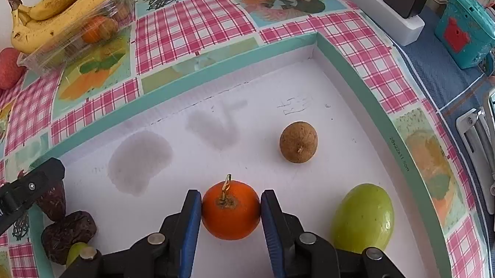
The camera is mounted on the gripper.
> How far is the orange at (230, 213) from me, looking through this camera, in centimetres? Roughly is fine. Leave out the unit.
11
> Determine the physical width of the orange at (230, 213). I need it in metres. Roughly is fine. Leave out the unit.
0.03
